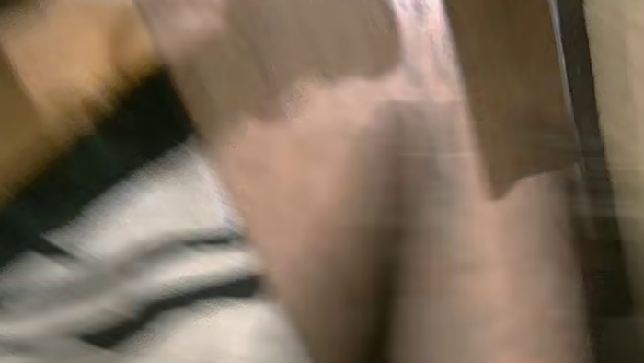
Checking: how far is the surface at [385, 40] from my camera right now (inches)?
22.6 inches

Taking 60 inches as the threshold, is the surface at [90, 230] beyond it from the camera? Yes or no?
no

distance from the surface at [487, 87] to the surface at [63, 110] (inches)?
16.5 inches

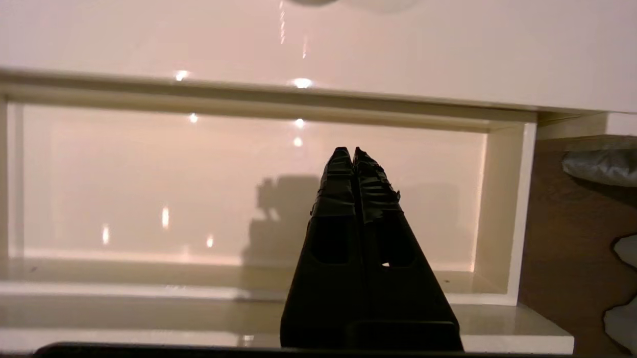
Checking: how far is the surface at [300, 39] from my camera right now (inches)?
8.9 inches

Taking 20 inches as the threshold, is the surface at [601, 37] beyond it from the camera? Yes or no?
no

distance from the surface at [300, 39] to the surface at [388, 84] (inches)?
2.7 inches

